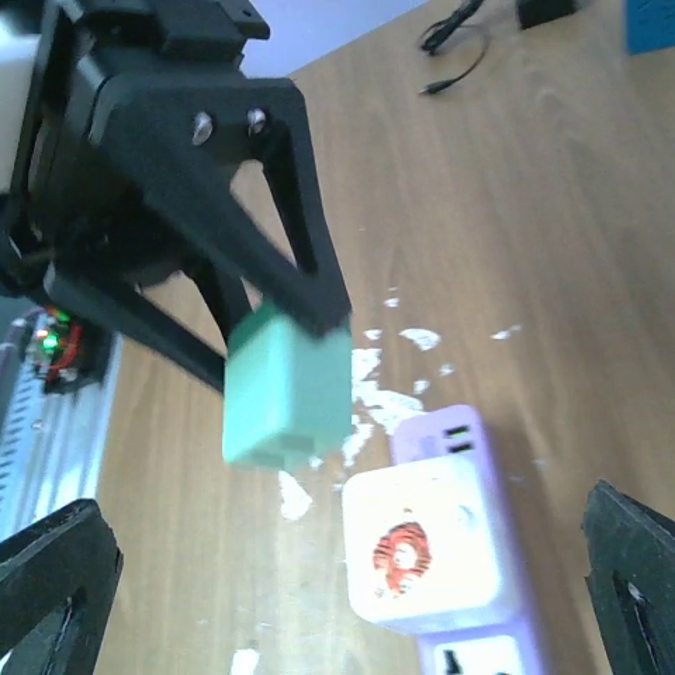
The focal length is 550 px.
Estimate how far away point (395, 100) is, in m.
0.516
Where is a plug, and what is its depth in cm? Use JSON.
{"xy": [287, 387], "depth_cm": 14.8}
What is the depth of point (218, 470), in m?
0.378
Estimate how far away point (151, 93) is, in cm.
12.8
